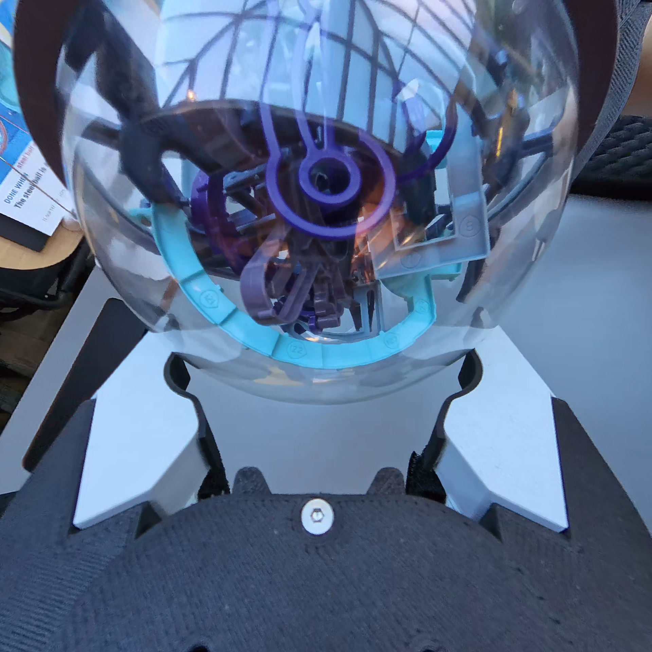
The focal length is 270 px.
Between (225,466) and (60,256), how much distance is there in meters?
0.285

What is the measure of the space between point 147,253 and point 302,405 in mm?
268

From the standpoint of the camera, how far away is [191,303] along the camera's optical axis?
2.83 inches

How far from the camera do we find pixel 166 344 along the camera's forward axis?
0.317ft

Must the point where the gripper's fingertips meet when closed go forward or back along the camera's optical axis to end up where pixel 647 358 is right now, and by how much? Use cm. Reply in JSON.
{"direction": "forward", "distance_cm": 10.0}

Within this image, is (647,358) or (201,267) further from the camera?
(647,358)

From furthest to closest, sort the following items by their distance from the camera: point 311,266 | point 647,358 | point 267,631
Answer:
point 647,358, point 311,266, point 267,631

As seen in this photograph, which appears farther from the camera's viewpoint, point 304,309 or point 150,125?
point 304,309

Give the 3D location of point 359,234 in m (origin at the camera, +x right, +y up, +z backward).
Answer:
(0.008, 0.021, -0.061)

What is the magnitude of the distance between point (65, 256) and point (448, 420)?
38.7 cm

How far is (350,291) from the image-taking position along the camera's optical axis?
0.070 metres

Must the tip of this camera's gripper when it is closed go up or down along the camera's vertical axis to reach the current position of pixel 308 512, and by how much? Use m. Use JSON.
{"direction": "down", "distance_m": 0.050}

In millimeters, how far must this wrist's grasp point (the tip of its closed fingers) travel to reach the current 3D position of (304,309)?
78

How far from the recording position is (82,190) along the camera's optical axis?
0.064 metres

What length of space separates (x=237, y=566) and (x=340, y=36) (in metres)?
0.091

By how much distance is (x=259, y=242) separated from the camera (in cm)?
6.5

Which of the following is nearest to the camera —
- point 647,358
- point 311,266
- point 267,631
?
point 267,631

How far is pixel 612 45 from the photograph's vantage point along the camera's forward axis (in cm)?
6.1

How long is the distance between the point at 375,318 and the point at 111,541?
2.89 inches

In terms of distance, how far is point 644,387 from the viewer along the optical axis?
24.7 cm

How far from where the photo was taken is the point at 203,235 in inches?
2.52

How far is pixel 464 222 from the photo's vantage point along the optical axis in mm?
63

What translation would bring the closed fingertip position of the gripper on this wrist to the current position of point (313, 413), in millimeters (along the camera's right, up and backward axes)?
(-13, -113, -154)

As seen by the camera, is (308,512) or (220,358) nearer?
(308,512)

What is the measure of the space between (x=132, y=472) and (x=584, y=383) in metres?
0.350

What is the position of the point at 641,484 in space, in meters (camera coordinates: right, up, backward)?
(0.264, -0.132, -0.229)

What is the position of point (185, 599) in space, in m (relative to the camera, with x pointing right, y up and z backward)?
(-0.021, -0.041, -0.041)
